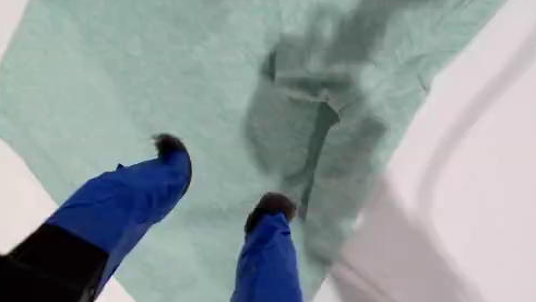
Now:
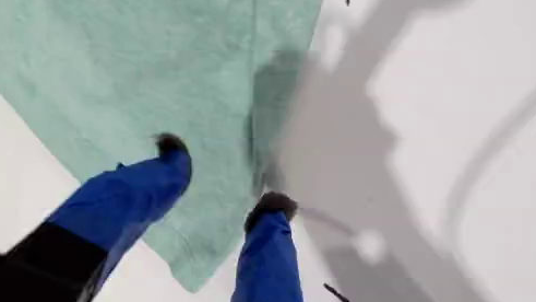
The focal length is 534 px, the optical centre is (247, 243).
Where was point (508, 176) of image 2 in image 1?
[511, 262]
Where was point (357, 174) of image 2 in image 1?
[376, 251]
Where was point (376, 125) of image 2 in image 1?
[393, 210]
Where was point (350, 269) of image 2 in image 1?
out of view
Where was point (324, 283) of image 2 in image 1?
out of view
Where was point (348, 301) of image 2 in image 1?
out of view
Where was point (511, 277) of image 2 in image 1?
out of view
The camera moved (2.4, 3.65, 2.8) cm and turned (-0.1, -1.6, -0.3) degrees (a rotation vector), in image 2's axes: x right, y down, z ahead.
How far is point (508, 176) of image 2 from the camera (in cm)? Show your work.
In image 1: (511, 262)
Lens distortion: small
Without the rotation = (511, 262) rotated by (0.1, 1.6, 0.3) degrees = (530, 263)
Parallax in y = 263 - 176 = 87 px
Pixels from centre = 263 - 243 = 20 px
Depth = (focal length × move down - pixels from centre × move ahead) / parallax = (534 × 3.65 - 20 × 2.8) / 87 = (1949.1 - 56) / 87 = 1893.1 / 87 = 21.8 cm
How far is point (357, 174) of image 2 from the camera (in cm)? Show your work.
In image 1: (376, 251)
Lens distortion: small
Without the rotation = (376, 251) rotated by (0.1, 1.6, 0.3) degrees = (392, 251)
Parallax in y = 251 - 174 = 77 px
Pixels from centre = 251 - 243 = 8 px
Depth = (focal length × move down - pixels from centre × move ahead) / parallax = (534 × 3.65 - 8 × 2.8) / 77 = (1949.1 - 22.4) / 77 = 1926.7 / 77 = 25.0 cm
